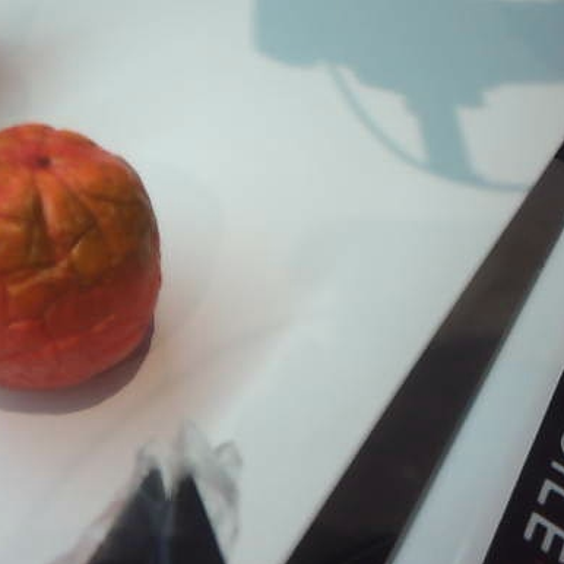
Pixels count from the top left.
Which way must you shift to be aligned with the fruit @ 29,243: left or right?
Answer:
left
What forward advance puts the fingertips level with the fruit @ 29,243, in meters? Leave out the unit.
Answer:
0.073
